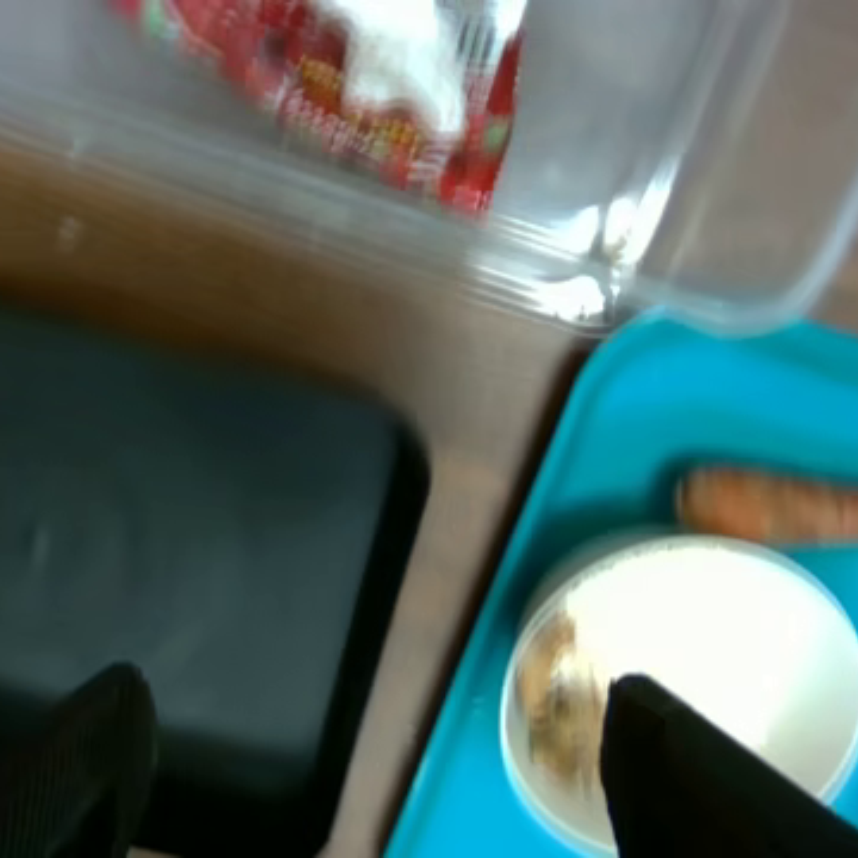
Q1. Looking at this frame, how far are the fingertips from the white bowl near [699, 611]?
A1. 21.1 cm

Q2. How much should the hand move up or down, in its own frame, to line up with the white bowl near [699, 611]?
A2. 10.4 cm down

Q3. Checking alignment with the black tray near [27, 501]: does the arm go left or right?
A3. left

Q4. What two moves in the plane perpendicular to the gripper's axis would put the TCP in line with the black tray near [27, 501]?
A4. 13.2 cm left, 7.9 cm down

